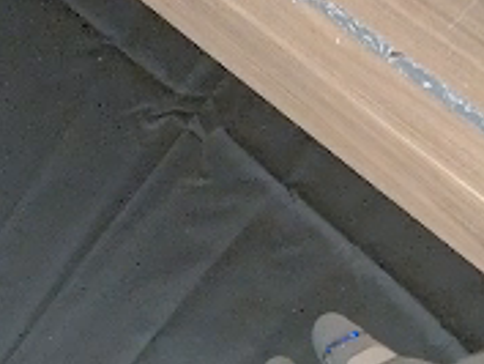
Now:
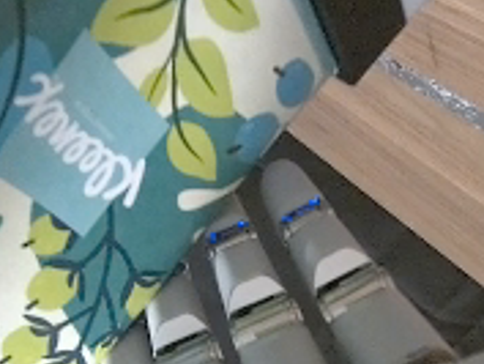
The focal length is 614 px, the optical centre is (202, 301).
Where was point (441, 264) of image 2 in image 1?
[176, 38]
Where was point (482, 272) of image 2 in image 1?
[207, 42]
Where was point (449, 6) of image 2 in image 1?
out of view
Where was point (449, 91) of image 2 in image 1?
out of view
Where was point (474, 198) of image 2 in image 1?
out of view
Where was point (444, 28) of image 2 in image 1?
out of view
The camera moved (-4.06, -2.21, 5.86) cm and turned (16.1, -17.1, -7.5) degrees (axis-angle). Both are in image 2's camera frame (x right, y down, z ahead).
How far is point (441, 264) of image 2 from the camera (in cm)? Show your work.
Same point in image 1: (176, 38)
Lens distortion: small, but non-square pixels can throw off triangulation
Estimated depth ≈ 56.4 cm
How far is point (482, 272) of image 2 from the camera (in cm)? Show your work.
Same point in image 1: (207, 42)
Lens distortion: small, but non-square pixels can throw off triangulation
Estimated depth ≈ 51.2 cm
